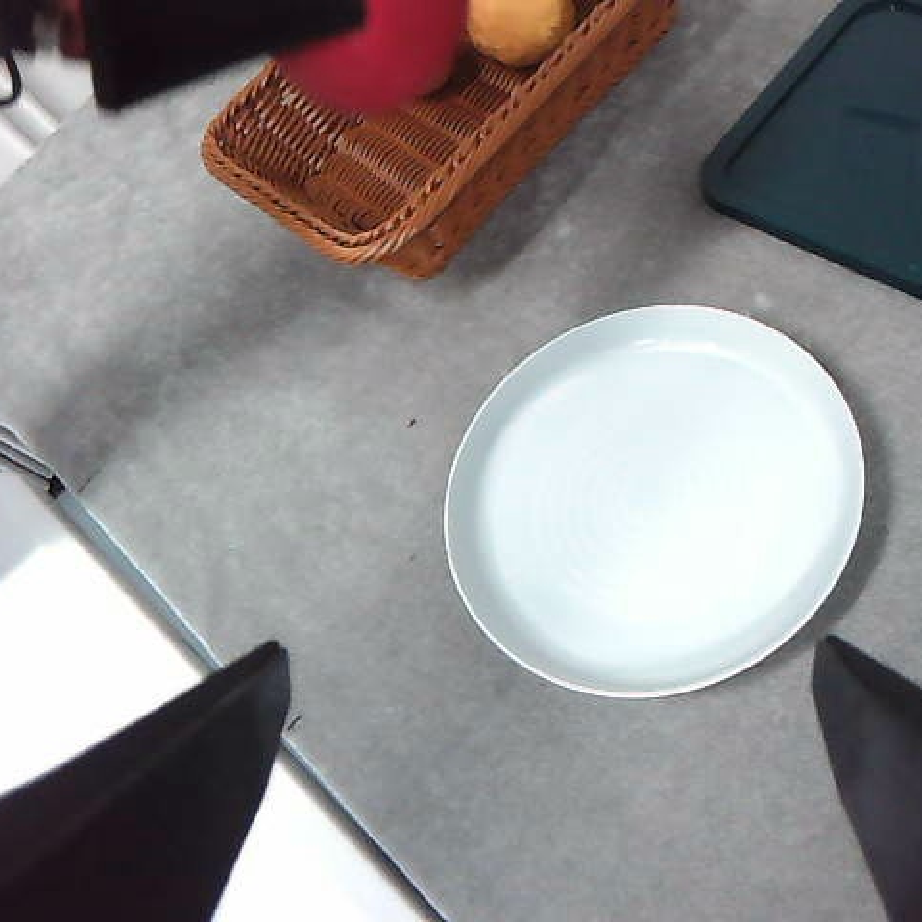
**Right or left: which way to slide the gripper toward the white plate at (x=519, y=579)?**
Left, that's it.

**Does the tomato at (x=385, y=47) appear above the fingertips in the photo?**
Yes.

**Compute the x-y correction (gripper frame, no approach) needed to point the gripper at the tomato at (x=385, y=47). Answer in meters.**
Move 0.052 m to the left and 0.094 m up.

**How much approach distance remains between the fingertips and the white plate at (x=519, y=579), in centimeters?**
24.1 cm or so.

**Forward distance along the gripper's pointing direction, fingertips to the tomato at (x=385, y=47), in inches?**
Approximately 7.6 in.

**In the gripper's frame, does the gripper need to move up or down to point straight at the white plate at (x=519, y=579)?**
Go down.

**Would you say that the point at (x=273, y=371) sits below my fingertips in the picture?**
No.

